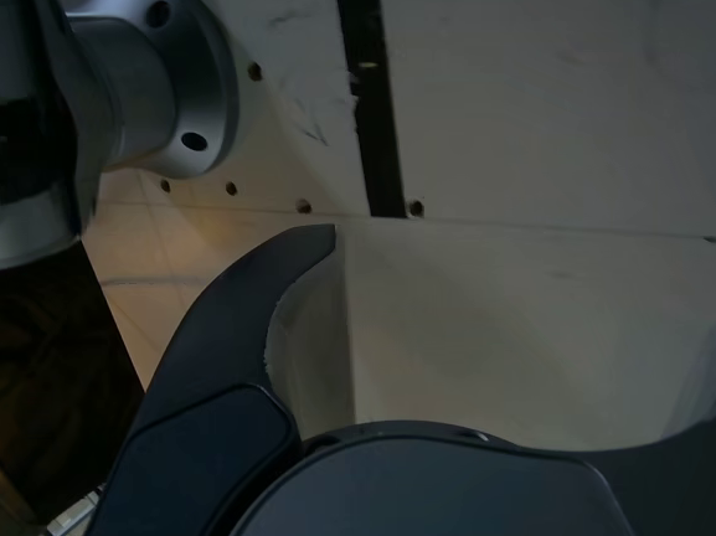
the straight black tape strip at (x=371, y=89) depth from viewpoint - 211 mm
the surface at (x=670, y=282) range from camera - 185 mm
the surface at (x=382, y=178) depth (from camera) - 228 mm
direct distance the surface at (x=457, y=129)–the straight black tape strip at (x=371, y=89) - 42 mm
